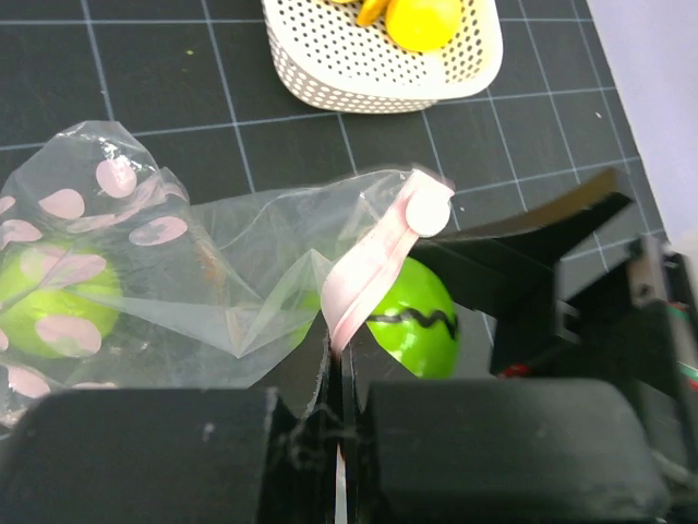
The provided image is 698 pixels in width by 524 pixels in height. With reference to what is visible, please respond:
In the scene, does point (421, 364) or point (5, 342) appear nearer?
point (421, 364)

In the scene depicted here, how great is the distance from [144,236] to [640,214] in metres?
0.63

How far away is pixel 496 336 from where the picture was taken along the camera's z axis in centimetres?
23.3

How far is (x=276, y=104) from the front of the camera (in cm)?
42.5

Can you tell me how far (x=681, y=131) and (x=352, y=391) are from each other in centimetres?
73.7

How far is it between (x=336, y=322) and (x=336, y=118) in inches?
14.70

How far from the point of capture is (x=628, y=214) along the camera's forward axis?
1.918 ft

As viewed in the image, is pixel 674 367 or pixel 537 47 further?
pixel 537 47

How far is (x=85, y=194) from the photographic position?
12.68 inches

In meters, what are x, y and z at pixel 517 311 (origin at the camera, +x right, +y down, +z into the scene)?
(0.088, 0.025, 0.225)

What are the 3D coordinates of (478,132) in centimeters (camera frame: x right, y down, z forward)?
(15.4, -15.8, 51.2)

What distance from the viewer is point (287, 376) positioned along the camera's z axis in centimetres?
8.7

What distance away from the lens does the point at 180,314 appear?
1.084 ft

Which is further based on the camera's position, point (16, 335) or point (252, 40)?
point (252, 40)

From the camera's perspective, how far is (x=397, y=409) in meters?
0.03

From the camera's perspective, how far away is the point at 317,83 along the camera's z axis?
37.7cm

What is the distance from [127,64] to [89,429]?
0.44 meters

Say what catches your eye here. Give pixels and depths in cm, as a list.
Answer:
- zip-top bag (207,269): 34.6 cm
- shiny green fruit (421,328): 17.3 cm
